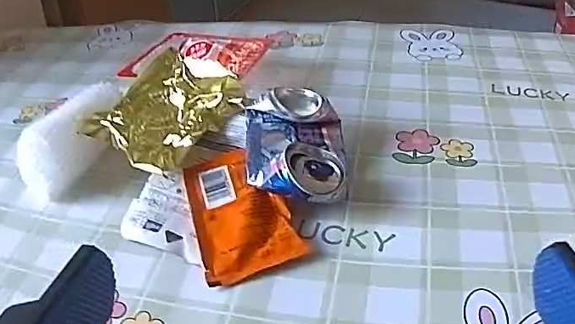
### Using the crushed blue can at (299, 146) as the anchor, say whether the gold foil wrapper at (167, 112) is right or left of it in the image.
left

### Is the orange packet at (239, 218) over 1 inch wide? (Y/N)
Y

### What camera-frame translation would place the crushed blue can at (299, 146) exactly where the orange packet at (239, 218) is (left/right, up/down, forward/back)? Give it in inches. Roughly is fine. Use signs: + is right and up and forward.
[-2, -2, -1]

### If someone slid the orange packet at (239, 218) over to the gold foil wrapper at (167, 112), would it travel up or down in the frame?
up

